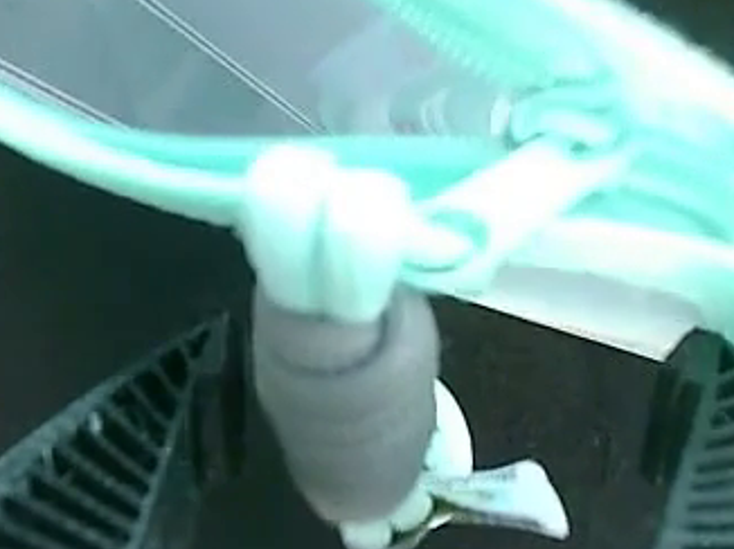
Check whether the distance from the camera to the spot at pixel <453, 370> is below 130 mm.
No.
What is the depth value of the spot at pixel <30, 473>? In millimetres, please.
102 mm.
How far away does the spot at pixel <88, 532> sit from the point where this was shot? In millimetres, please.
97 mm.
Find the distance between the spot at pixel <12, 259> and the camera. In millimetres, please.
335 mm.
I'd like the distance from the camera to the spot at pixel <16, 181>. In millimetres, please.
341 mm.
Measure the straight-line distance from the spot at pixel <88, 532> to the spot at pixel <16, 181>. In millimetres, please.
267 mm.
If I'm looking through this camera, how far away is the spot at pixel <467, 534>? In millimetres, please.
309 mm.
Estimate the camera's range to the spot at pixel <37, 255>. In millimetres, please.
335 mm.
